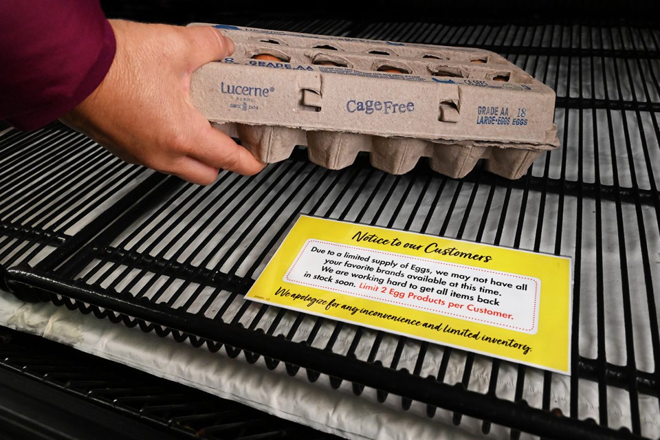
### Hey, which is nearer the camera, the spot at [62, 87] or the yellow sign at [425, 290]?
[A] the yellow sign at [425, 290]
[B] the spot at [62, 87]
[B]

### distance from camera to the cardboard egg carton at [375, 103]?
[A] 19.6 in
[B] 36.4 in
[A]

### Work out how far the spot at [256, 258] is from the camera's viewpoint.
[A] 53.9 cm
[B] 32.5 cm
[A]

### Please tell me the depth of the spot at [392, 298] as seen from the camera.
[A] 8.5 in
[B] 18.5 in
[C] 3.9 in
[B]

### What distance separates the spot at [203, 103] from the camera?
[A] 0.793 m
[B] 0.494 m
[B]

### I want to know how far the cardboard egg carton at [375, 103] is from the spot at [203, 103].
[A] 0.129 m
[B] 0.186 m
[A]

